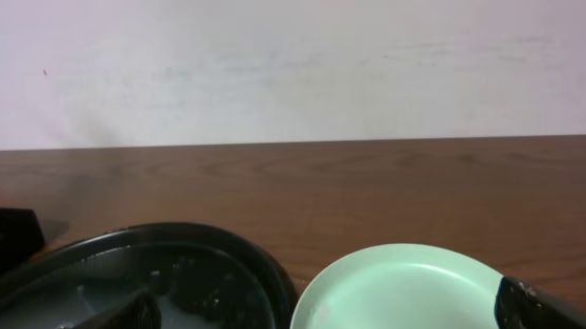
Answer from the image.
The TCP must translate sideways to align with the plate located at x=394, y=319, by 6.2 cm right.
In the gripper's camera frame, the direction toward the plate located at x=394, y=319 is down.
Ignoring sideways offset, the plate located at x=394, y=319 is ahead of the fingertips along the gripper's pointing direction by 13.7 cm.
